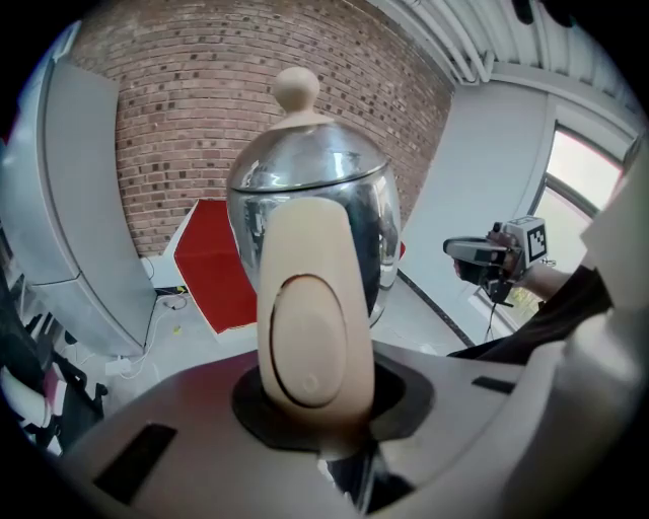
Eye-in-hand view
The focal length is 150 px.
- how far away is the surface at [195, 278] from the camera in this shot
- Around 44.5 cm
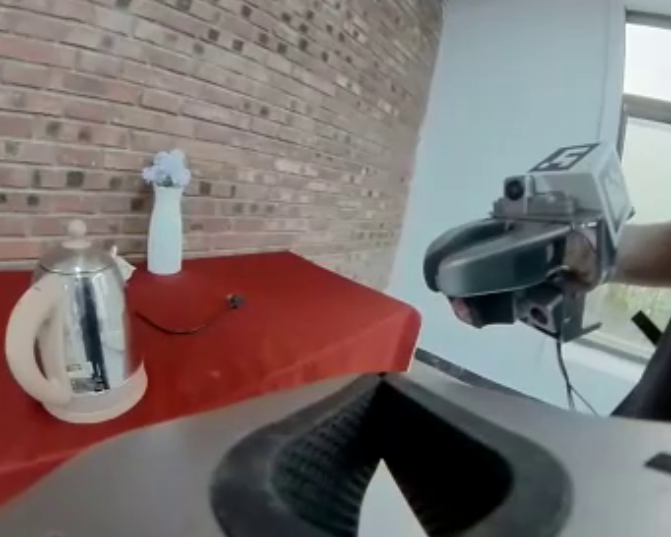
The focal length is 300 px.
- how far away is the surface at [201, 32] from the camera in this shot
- Around 67.8 cm
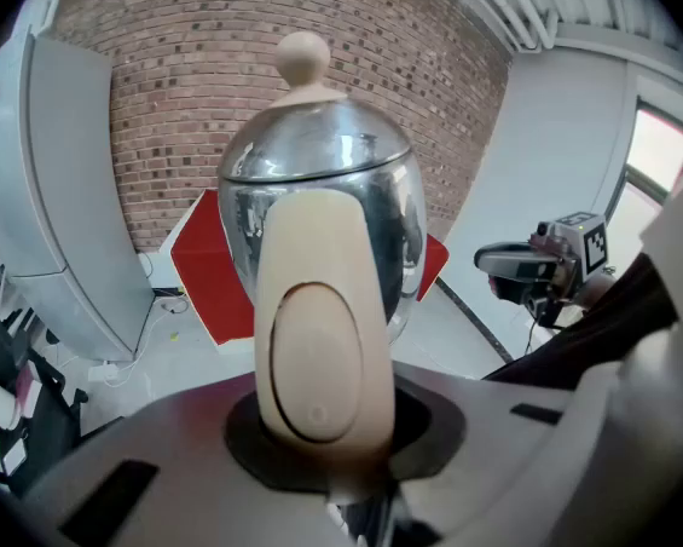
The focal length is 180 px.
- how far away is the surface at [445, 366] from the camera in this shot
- Around 114.4 cm
